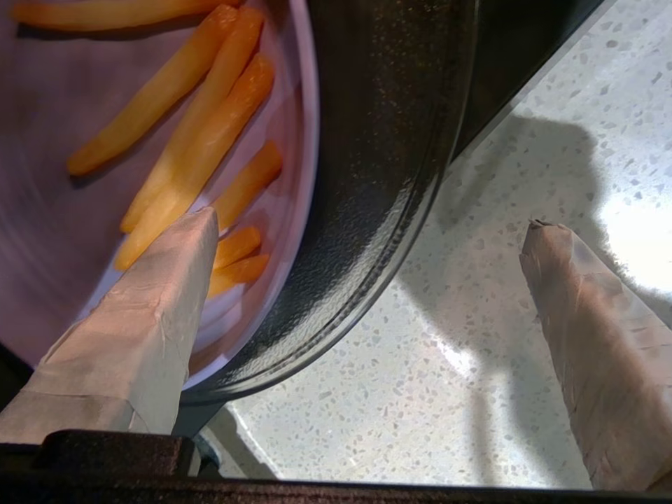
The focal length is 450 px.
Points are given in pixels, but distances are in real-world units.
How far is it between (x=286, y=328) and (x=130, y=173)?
9.2cm

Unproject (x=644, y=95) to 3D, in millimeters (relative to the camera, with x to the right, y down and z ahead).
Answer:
(108, -55, 159)

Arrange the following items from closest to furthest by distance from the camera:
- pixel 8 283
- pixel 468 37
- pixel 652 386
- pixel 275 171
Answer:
pixel 652 386 < pixel 468 37 < pixel 275 171 < pixel 8 283

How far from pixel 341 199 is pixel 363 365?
11.4 cm

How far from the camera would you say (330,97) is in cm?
12.6

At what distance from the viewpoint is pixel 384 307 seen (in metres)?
0.21

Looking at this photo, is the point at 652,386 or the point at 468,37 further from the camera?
the point at 468,37

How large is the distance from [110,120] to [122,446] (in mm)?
154

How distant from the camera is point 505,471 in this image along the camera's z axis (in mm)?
210

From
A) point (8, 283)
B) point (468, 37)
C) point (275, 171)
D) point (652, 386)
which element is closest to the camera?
point (652, 386)

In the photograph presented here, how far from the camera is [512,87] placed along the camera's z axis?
12.6 centimetres

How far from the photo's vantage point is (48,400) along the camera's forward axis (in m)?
0.07

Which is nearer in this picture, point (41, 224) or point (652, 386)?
point (652, 386)

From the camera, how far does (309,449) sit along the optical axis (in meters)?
0.25

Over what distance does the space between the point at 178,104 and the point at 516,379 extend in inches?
7.11

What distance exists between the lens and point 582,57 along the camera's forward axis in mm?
162

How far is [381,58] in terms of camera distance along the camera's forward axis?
11.9cm

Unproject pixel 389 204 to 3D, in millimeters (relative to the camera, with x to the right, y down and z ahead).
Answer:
(15, -14, 132)

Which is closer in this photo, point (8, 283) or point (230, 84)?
point (230, 84)

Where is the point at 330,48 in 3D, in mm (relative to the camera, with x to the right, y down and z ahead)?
(-2, -55, 122)

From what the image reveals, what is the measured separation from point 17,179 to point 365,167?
0.538 feet

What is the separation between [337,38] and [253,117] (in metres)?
0.04

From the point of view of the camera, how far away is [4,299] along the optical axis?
7.52 inches
